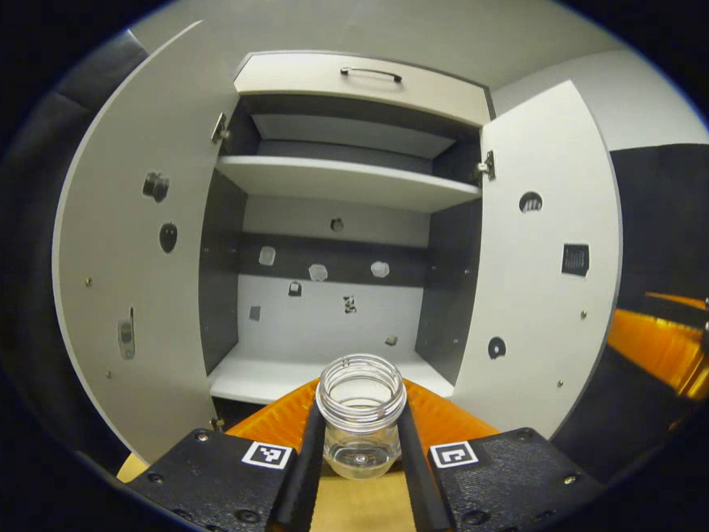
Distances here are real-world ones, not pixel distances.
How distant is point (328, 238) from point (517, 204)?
41.6 cm

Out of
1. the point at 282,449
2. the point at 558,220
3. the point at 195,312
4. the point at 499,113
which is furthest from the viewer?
the point at 499,113

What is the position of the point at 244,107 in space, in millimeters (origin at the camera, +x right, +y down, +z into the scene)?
(-215, -346, 372)

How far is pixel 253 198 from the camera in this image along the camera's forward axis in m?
0.560

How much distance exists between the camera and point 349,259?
2.008ft

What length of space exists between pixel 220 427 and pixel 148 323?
0.314 m

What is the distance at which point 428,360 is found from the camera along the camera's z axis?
21.12 inches

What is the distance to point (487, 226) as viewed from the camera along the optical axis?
0.384 meters

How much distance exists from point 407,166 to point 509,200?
13.90 inches

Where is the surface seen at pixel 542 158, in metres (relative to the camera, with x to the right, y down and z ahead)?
(0.255, -0.169, 0.253)

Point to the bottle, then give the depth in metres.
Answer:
[362,413], 0.103 metres

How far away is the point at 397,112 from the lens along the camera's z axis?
1.269ft

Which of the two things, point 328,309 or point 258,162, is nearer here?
point 258,162

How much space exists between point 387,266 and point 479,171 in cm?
33.4

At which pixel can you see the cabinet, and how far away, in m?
(340, 184), 0.449 m

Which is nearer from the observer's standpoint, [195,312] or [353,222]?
[195,312]

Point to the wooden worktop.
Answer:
(356, 513)

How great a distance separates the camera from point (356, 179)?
41.2 centimetres

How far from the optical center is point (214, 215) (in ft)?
1.294

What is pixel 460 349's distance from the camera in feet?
1.365
